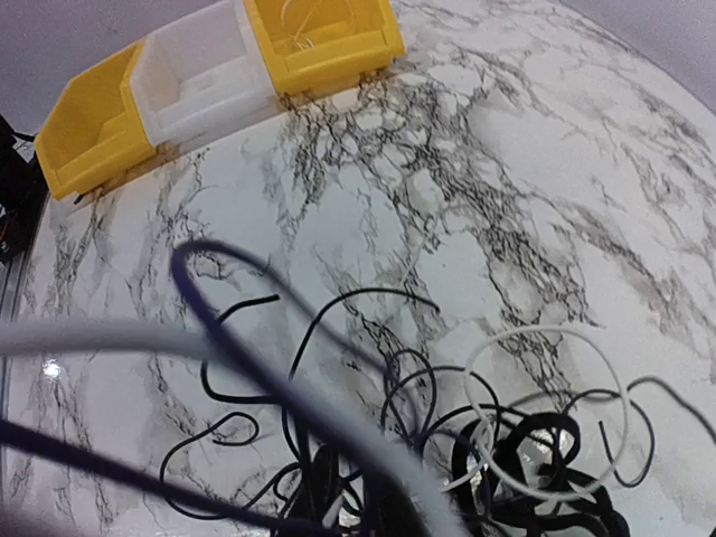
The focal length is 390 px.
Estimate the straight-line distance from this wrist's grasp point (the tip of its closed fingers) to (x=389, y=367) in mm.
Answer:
101

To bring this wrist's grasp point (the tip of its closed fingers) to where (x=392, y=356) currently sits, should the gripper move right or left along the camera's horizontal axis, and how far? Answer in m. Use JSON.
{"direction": "right", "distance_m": 0.021}

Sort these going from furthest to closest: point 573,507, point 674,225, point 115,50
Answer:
1. point 115,50
2. point 674,225
3. point 573,507

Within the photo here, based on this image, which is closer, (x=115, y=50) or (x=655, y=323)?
(x=655, y=323)

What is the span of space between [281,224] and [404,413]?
146 mm

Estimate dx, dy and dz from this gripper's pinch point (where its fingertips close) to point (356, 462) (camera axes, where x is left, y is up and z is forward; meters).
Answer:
(-0.002, -0.042, 0.074)

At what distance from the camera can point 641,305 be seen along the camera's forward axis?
17.8 centimetres

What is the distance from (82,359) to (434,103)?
34.1 cm

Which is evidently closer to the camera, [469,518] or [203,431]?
[469,518]

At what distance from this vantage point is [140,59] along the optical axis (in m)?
0.311

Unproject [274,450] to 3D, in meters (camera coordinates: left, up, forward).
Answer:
(0.038, -0.094, 0.179)

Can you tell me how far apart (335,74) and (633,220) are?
0.263m

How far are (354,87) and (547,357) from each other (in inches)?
10.87

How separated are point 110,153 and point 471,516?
0.379 m

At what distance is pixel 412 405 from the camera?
18.0 centimetres

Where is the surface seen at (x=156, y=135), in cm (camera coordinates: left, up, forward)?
(16.9, 11.4, 29.8)

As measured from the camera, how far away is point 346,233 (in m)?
0.242

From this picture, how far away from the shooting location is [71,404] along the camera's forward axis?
21.2 centimetres

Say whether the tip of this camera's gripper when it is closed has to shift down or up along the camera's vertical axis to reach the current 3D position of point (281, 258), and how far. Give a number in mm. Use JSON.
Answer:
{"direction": "up", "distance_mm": 56}

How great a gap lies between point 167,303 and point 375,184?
0.163 m

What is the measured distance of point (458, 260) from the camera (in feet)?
0.712

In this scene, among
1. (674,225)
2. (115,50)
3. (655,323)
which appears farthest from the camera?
(115,50)

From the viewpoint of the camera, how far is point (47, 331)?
250mm

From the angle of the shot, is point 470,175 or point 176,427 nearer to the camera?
point 176,427

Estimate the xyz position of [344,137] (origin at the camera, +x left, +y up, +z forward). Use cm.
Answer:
(0.4, 10.1, 29.3)

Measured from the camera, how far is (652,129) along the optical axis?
244mm

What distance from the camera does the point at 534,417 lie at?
16.0 centimetres
